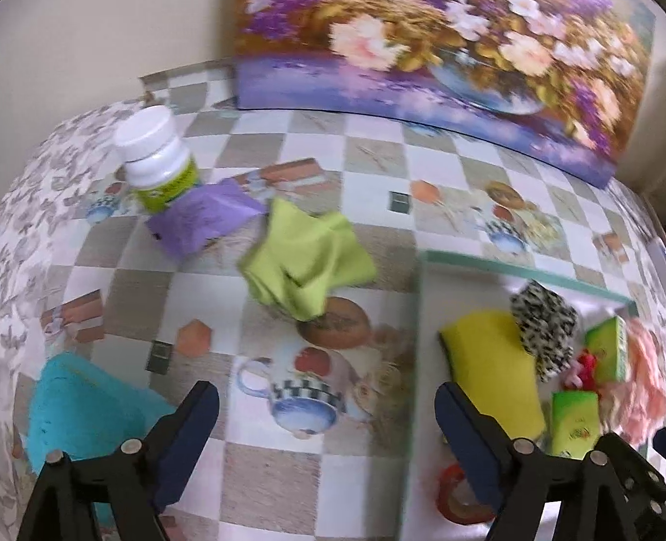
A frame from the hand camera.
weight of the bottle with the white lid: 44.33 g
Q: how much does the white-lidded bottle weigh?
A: the bottle weighs 44.33 g.
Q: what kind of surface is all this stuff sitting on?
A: it's on a table covered with a checkered, patterned tablecloth.
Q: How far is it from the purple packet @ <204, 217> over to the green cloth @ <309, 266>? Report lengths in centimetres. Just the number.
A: 9.6
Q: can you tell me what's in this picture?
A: black gripper parts reach over a patterned tablecloth with a white-capped bottle, some colorful cloths, a purple packet and a tray of small items, with a flower painting at the back.
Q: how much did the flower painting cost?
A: i can't tell what the painting cost from a photo.
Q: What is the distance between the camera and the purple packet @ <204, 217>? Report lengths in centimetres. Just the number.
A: 22.2
